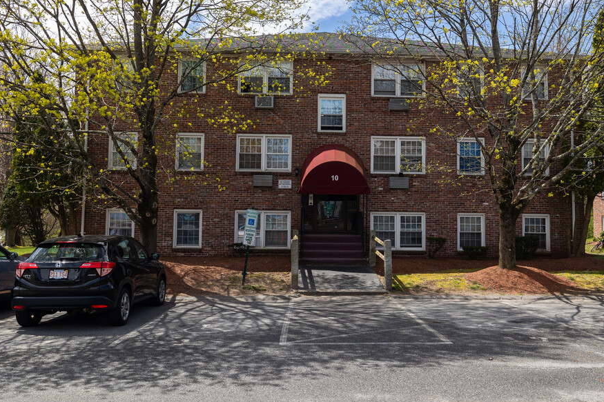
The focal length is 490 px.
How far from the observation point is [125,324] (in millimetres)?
9422

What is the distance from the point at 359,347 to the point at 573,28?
10.7 meters

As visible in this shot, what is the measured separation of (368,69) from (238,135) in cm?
578

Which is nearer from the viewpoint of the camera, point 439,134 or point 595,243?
point 439,134

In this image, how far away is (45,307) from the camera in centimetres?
865

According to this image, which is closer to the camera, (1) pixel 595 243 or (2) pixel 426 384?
(2) pixel 426 384

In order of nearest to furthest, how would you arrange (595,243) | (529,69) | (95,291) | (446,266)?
(95,291), (529,69), (446,266), (595,243)

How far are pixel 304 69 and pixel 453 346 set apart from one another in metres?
13.4

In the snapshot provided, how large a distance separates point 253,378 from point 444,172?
15.1 m

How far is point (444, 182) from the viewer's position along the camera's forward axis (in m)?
19.2

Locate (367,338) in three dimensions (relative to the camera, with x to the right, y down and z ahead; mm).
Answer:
(1096, 2281, 8261)

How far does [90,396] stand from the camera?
5531mm

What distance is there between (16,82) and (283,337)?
9117mm

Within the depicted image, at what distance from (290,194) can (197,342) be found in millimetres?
11760

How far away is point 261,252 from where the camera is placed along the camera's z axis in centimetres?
1951

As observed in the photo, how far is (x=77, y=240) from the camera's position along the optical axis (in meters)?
9.10

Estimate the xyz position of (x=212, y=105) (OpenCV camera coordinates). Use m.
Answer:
(-3.50, -3.79, 19.58)

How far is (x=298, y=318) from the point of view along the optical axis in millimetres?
10031

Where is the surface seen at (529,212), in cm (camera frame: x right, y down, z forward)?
(931, 48, 1983)

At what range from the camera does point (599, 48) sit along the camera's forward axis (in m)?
12.1

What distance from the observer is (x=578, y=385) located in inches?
225

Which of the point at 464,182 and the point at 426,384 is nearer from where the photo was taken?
the point at 426,384

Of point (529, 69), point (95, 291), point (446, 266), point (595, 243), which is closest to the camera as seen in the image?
point (95, 291)
